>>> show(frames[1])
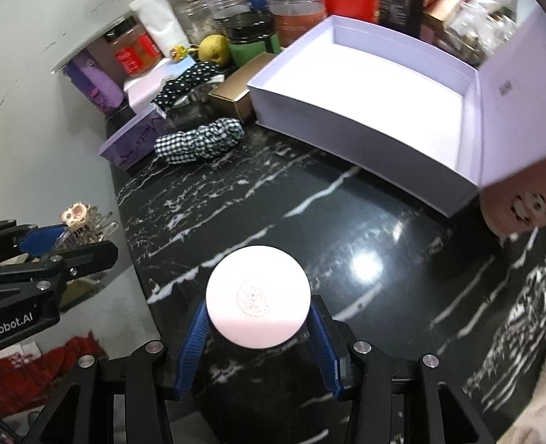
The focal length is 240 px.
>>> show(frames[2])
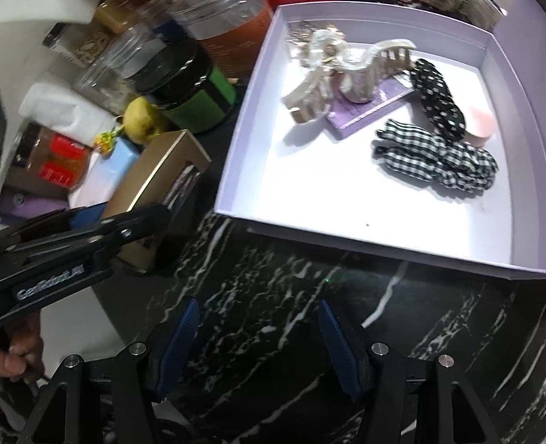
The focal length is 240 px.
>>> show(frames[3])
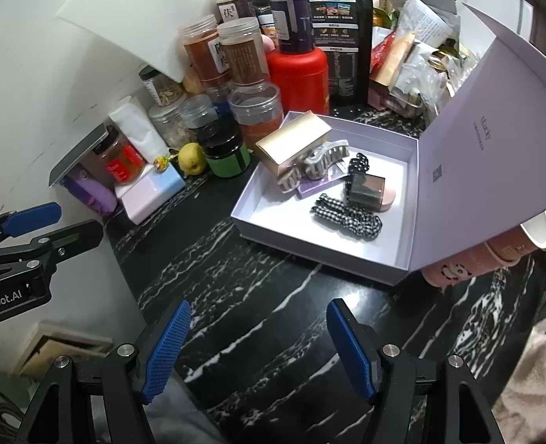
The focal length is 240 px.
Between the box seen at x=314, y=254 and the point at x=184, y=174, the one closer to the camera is the box seen at x=314, y=254.
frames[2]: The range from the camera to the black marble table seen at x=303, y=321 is 161mm.
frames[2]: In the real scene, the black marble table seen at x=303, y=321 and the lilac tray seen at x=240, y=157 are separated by 121mm, point to point.
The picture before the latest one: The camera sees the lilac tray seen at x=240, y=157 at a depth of 150mm.
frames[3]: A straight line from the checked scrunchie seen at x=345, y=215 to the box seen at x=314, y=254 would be 68mm long.
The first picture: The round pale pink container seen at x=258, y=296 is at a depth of 106mm.
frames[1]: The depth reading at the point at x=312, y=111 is 188mm.
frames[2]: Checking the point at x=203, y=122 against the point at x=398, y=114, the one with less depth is the point at x=398, y=114.
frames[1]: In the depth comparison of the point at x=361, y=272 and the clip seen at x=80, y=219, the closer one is the clip seen at x=80, y=219.
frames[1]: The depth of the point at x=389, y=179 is 204mm.
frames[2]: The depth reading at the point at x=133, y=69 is 178mm.
